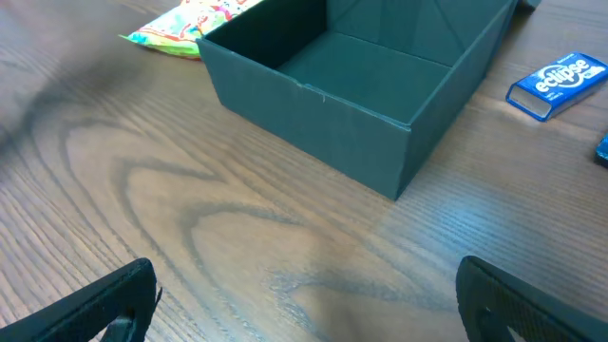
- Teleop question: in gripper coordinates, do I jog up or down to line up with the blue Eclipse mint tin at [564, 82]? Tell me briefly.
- The gripper should go up.
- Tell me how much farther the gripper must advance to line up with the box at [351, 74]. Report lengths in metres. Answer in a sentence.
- Along the tool axis, the box at [351, 74] sits beyond the tool tip by 0.272m.
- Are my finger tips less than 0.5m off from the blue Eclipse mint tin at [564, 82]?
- yep
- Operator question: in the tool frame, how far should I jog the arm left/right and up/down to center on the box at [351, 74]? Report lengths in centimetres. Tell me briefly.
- It's 5.3cm right and 2.7cm up in the gripper's frame.
